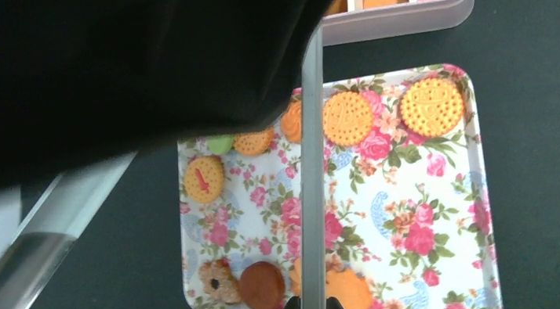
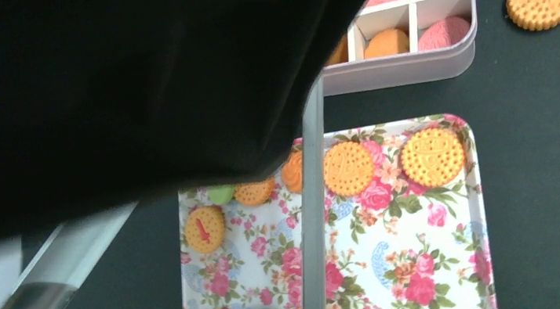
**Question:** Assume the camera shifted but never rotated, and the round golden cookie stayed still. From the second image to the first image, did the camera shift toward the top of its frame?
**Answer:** no

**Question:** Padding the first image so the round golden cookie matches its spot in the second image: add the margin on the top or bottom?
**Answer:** top

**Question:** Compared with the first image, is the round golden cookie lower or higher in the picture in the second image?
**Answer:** lower

